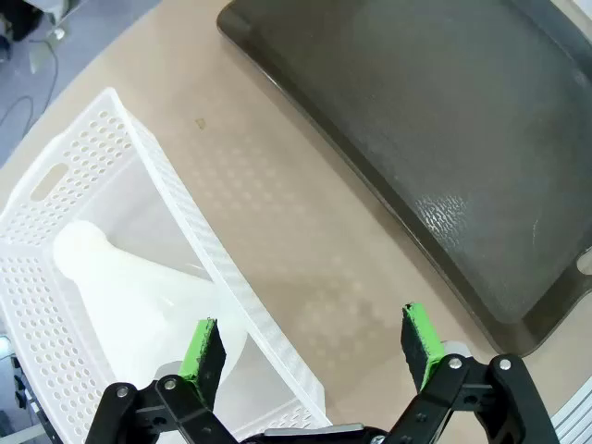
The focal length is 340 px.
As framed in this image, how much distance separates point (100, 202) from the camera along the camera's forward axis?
286 mm

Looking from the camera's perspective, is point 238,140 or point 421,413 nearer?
point 421,413

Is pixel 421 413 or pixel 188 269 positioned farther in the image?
pixel 188 269

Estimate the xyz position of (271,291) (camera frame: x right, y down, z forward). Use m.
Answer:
(-0.018, 0.050, 0.252)

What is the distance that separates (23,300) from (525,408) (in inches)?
14.37

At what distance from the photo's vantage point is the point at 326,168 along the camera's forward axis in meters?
0.26

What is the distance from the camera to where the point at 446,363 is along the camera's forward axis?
92 mm

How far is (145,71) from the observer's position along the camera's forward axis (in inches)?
11.73

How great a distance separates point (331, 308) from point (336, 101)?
0.539 ft

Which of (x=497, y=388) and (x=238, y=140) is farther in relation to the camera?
(x=238, y=140)

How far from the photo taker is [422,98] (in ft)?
0.82

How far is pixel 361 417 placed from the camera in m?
0.23

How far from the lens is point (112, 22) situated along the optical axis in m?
1.40

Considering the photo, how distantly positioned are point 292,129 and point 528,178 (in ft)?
0.67

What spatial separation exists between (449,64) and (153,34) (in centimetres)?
30.5

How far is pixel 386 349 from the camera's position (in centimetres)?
23.4

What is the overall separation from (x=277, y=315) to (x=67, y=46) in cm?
213.4

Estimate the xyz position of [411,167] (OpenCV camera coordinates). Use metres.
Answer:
(0.089, -0.045, 0.246)

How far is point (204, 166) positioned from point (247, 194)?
0.05m

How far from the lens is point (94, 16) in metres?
1.44

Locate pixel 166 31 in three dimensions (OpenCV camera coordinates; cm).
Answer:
(-14.0, -21.0, 30.2)
